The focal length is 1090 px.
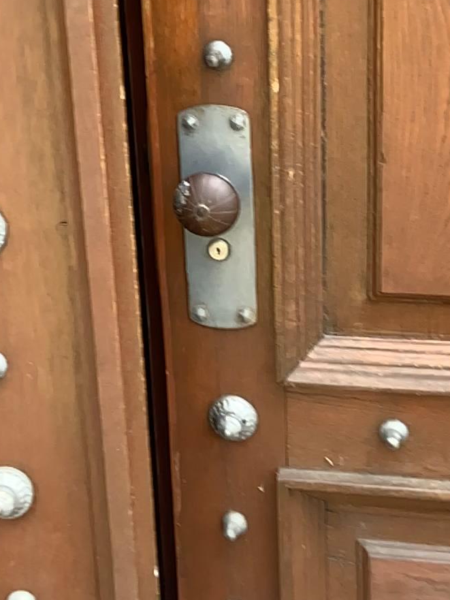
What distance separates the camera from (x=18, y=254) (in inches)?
44.1

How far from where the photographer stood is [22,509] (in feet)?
4.07

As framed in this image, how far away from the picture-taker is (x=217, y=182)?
1214 millimetres

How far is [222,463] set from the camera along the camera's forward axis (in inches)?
54.8

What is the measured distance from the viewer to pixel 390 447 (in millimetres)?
1331

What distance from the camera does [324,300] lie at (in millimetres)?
1289

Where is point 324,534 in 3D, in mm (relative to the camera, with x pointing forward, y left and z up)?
(1418, -127, -297)

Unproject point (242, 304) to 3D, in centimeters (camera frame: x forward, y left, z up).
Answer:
(128, -2, -1)

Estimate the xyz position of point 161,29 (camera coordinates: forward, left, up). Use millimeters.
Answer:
(1175, 71, 297)

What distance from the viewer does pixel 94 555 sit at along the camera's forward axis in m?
1.25

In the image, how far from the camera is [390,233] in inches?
48.5

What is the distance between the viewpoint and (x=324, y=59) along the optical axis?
1.17 m
